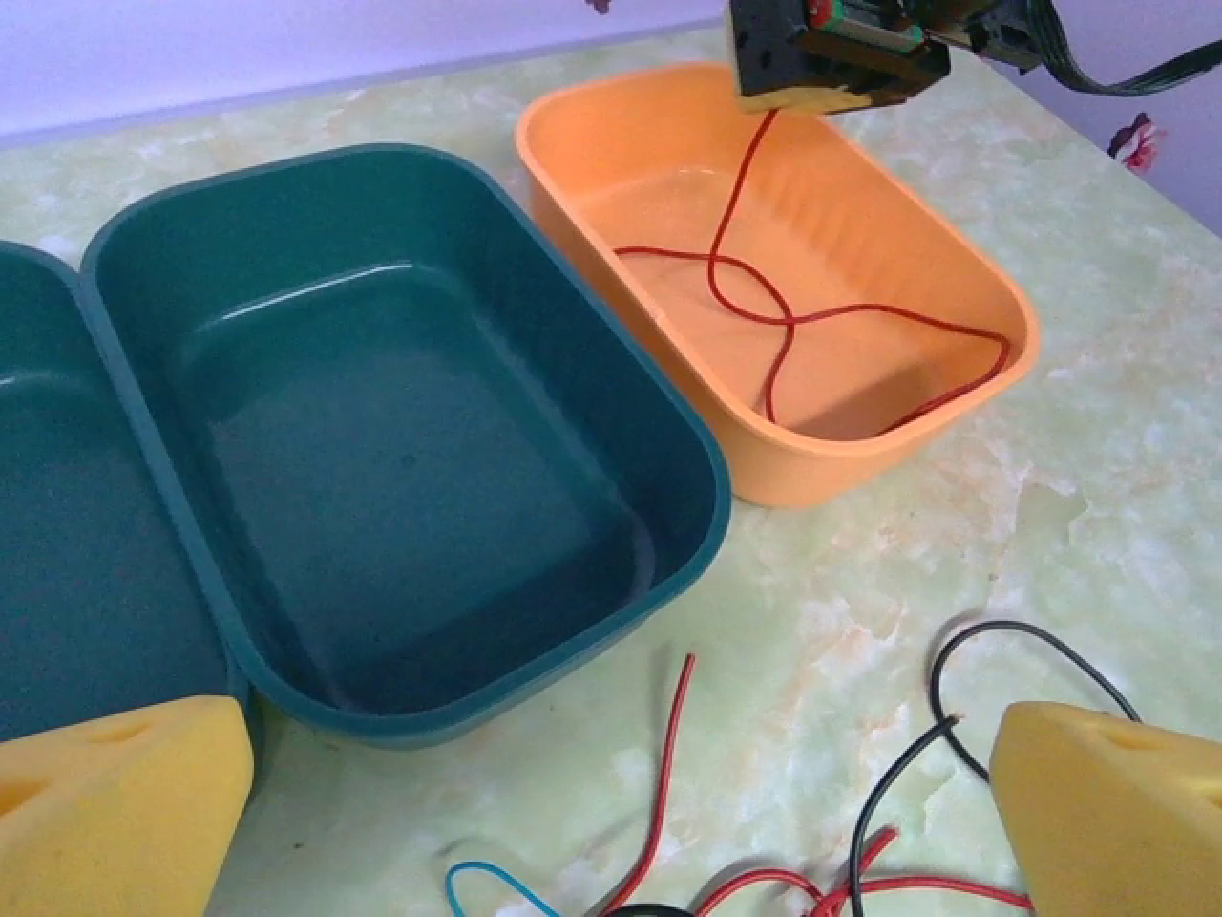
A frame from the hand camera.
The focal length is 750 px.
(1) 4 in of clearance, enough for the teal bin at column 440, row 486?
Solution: no
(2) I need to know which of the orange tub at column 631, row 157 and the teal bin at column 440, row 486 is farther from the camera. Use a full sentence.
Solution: Between the orange tub at column 631, row 157 and the teal bin at column 440, row 486, the one lying at greater depth is the orange tub.
